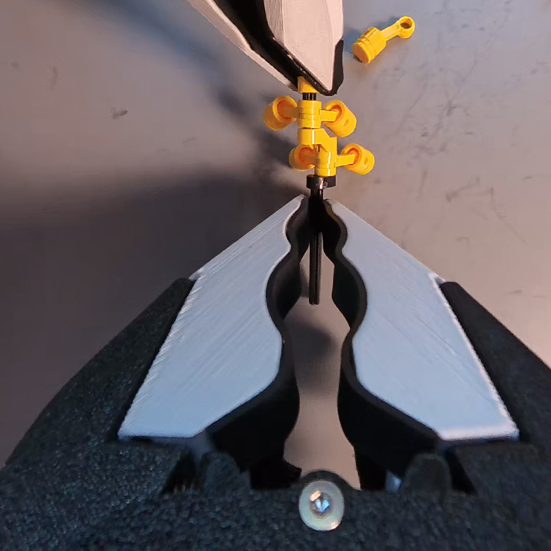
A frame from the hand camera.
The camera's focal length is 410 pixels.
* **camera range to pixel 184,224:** 167 mm
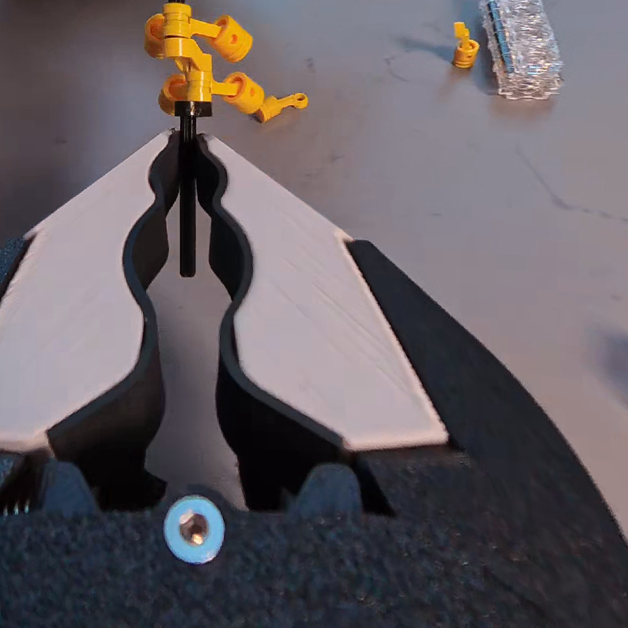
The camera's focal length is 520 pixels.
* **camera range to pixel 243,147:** 232 mm
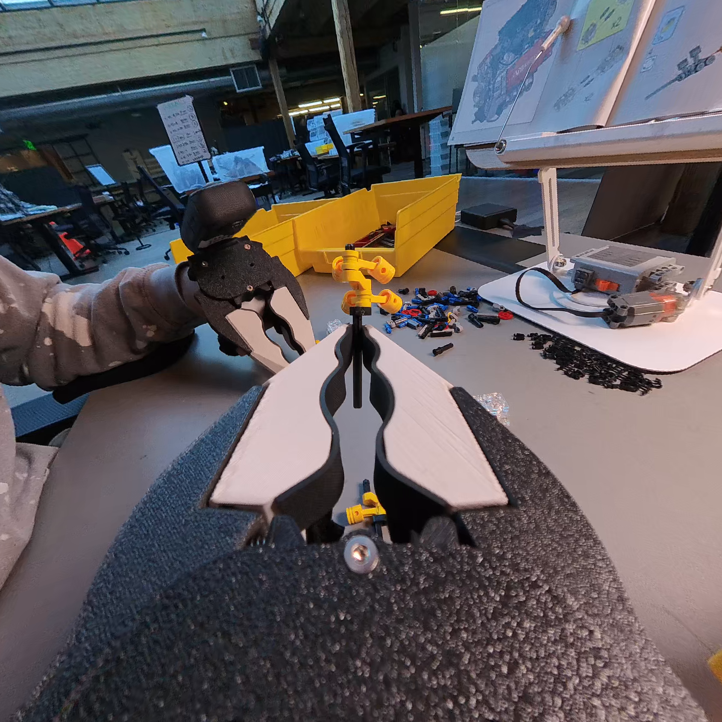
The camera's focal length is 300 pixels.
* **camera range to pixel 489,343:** 317 mm
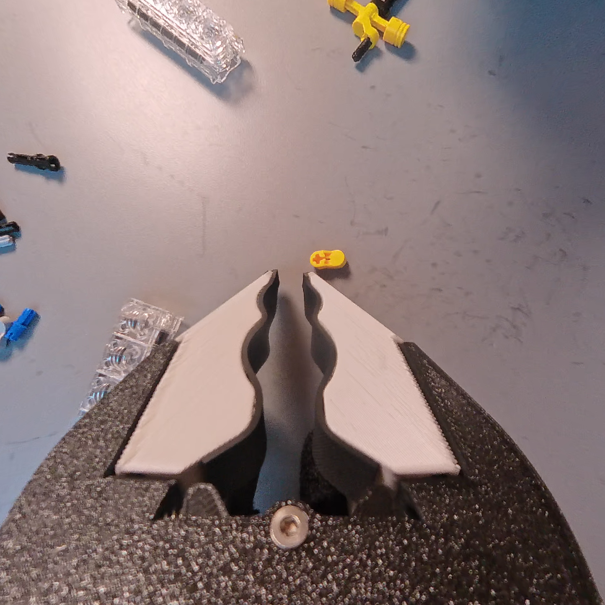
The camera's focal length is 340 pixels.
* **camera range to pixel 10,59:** 177 mm
